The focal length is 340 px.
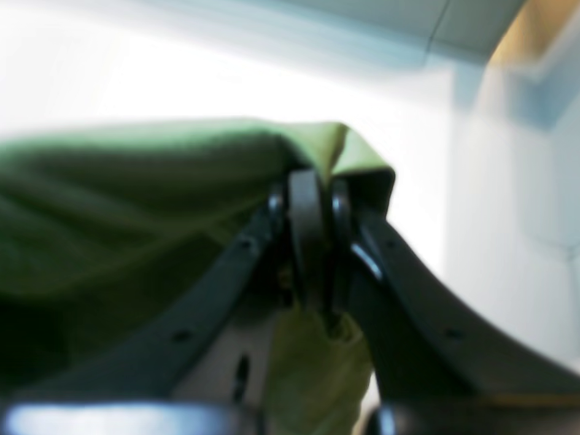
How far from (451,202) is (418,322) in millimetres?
370

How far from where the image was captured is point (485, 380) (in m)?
0.045

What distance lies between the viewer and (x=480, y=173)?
0.409m

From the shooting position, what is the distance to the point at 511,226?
374mm

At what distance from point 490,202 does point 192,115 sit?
377 millimetres

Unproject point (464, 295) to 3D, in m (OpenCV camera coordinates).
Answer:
(0.180, 0.080, 0.330)

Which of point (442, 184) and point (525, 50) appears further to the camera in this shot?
point (525, 50)

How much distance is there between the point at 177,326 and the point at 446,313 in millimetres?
49

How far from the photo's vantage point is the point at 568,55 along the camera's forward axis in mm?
441

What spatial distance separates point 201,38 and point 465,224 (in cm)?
43.6

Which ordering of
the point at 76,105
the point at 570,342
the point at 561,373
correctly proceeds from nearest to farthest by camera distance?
the point at 561,373, the point at 570,342, the point at 76,105

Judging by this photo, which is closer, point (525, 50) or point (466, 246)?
point (466, 246)

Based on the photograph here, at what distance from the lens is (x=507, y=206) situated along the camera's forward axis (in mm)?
387

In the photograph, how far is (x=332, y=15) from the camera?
51.4 cm

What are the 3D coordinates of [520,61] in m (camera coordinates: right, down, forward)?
(0.387, -0.264, 0.530)

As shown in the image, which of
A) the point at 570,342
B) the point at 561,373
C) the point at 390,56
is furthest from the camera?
the point at 390,56

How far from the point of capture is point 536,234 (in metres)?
0.371

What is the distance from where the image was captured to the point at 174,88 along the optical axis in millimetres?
438

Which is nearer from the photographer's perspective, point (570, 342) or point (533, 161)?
point (570, 342)

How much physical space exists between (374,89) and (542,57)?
29.8 cm

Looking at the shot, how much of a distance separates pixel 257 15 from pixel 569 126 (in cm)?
47.3

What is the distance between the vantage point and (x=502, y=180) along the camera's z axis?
40.6 cm

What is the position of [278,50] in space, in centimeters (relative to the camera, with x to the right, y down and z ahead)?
(-1.6, -24.5, 49.5)
